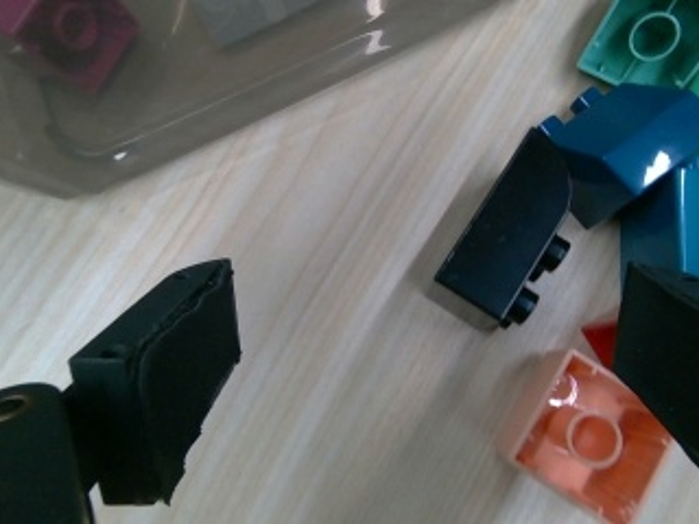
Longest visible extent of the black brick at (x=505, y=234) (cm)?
4.2

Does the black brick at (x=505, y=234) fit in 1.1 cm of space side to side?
No

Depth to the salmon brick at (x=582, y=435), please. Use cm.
11.7

